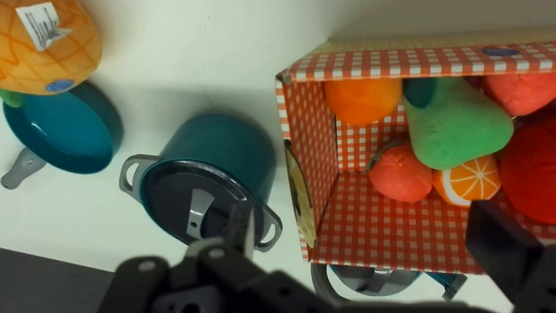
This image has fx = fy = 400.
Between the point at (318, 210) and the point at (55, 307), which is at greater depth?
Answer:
the point at (55, 307)
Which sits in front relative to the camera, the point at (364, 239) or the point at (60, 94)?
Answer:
the point at (364, 239)
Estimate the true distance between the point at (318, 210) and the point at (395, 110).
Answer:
approximately 10.7 cm
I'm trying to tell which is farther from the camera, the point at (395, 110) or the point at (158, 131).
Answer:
the point at (158, 131)
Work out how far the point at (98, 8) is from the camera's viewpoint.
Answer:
approximately 34.1 cm
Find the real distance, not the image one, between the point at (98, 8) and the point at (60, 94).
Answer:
approximately 10.5 cm
